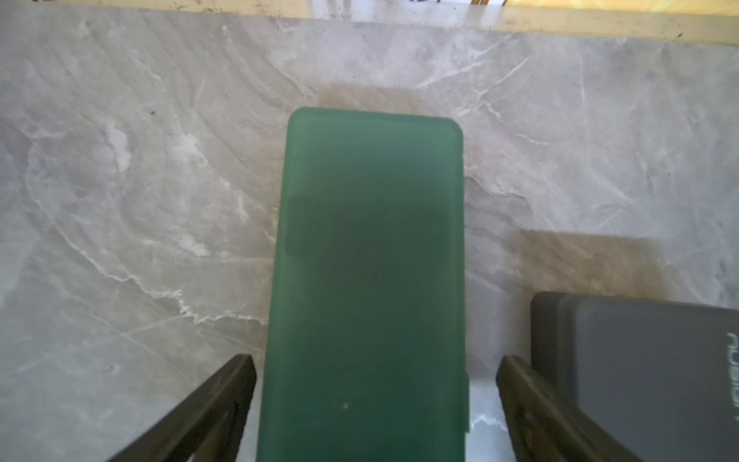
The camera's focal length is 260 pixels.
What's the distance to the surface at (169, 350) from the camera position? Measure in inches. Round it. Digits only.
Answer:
4
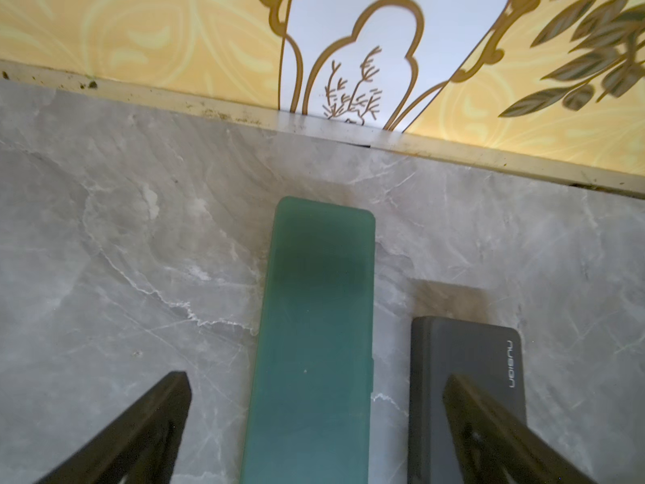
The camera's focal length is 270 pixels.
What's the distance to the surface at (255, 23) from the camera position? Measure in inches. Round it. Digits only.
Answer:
7
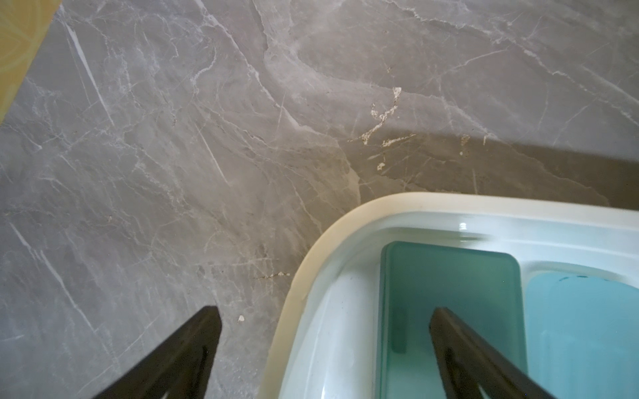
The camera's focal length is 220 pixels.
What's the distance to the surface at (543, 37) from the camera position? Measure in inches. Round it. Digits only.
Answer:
8
